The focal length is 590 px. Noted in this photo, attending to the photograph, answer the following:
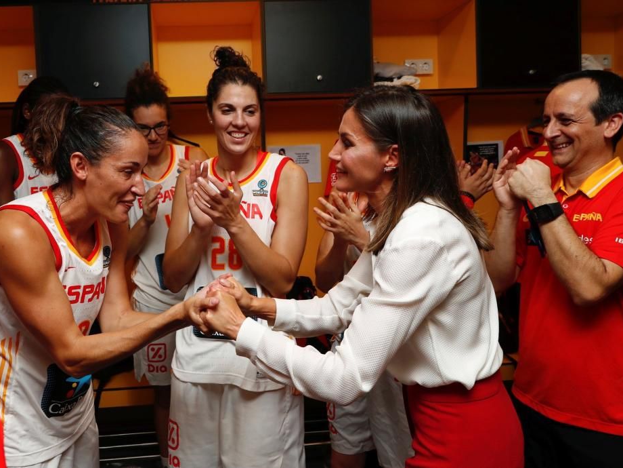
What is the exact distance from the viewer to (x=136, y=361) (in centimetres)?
286

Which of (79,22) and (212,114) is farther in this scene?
(79,22)

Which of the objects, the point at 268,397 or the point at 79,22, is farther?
the point at 79,22

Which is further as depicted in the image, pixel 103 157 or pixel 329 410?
pixel 329 410

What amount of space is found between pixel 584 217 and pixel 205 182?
1.20 metres

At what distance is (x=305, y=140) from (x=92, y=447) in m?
2.43

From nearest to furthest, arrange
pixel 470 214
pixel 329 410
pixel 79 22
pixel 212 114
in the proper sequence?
pixel 470 214 < pixel 212 114 < pixel 329 410 < pixel 79 22

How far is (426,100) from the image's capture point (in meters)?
1.50

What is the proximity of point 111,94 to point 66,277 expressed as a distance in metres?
1.92

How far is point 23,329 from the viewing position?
5.04ft

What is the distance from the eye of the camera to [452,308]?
1.38m

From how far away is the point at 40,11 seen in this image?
3.13m

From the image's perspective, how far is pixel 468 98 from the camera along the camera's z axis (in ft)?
12.2

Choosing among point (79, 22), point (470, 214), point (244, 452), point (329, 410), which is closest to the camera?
point (470, 214)

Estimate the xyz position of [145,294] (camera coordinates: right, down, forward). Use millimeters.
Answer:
(-768, 281, 2721)

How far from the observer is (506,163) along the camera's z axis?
2.11 meters

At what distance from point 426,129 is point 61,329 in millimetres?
1035

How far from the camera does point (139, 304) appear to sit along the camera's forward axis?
2742 millimetres

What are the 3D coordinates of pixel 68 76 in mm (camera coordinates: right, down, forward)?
(-1317, -848, 3168)

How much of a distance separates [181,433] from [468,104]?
9.50 feet

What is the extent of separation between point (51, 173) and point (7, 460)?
0.77 m

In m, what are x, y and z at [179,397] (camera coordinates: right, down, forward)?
(-0.43, 0.53, 1.92)

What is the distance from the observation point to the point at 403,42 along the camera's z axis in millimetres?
3857
